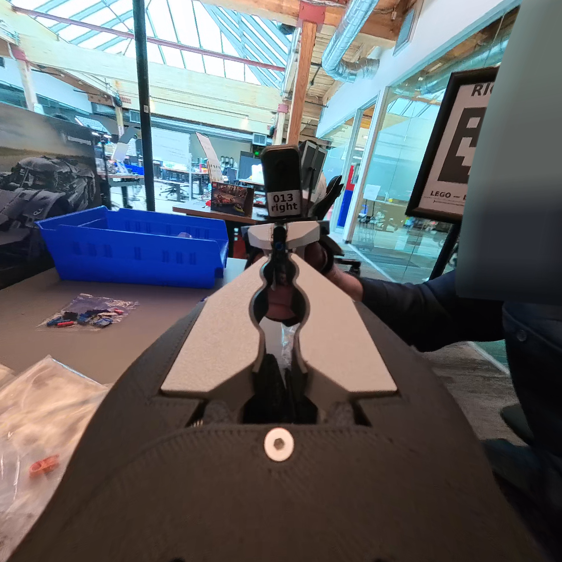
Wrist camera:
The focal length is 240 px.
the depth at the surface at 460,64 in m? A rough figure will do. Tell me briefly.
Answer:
Depth: 2.86 m.
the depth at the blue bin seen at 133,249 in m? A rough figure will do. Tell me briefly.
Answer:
Depth: 0.41 m.
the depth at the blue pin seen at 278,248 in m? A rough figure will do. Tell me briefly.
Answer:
Depth: 0.15 m.
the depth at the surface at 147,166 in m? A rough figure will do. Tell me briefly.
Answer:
Depth: 1.31 m.
